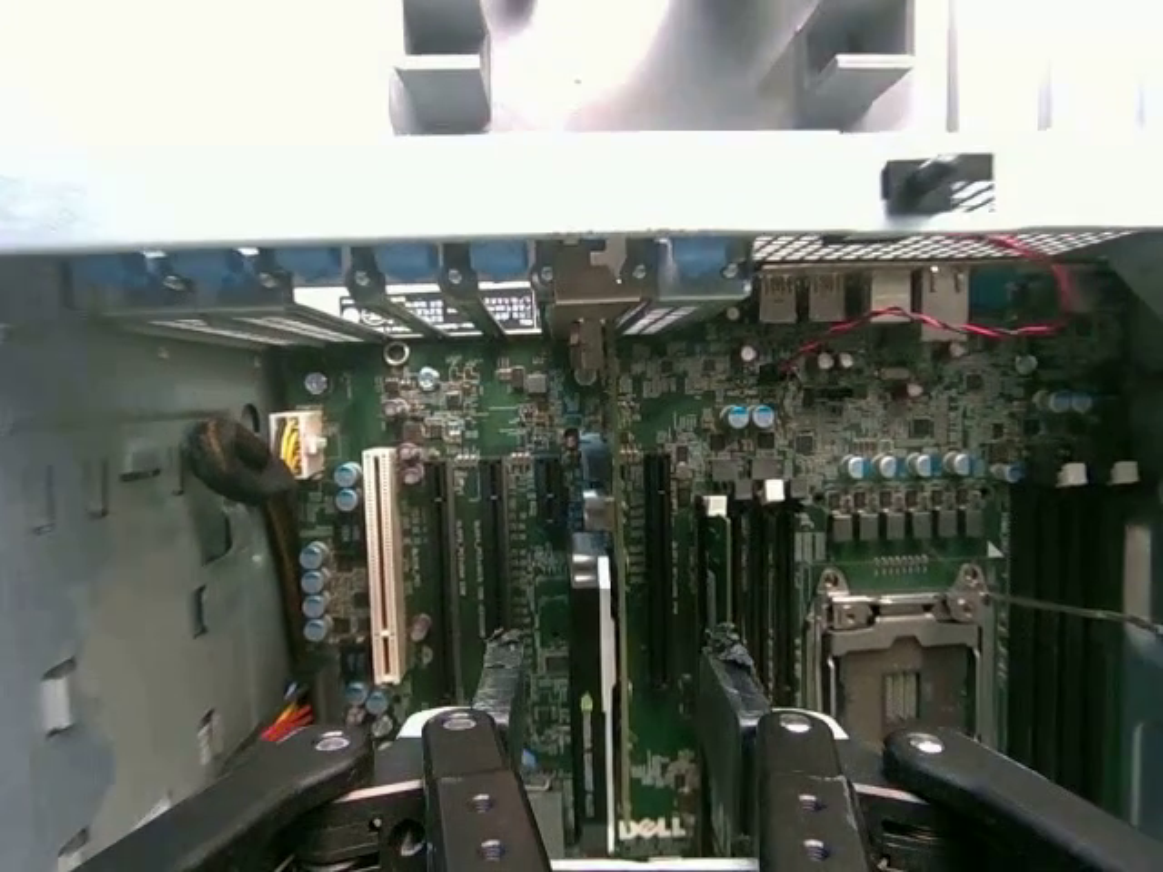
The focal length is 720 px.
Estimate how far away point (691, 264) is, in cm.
15.2
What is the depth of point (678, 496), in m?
0.273
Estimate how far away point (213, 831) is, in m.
0.076
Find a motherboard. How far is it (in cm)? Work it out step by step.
Location: (785, 473)
Endpoints: (303, 600), (1010, 537)
Span in the image = √((1010 - 303)² + (600 - 537)²) = 710 px
Actual span ≈ 27.2 cm
Depth = focal length · actual span / span in the image = 720 · 27.2 / 710 = 27.6 cm
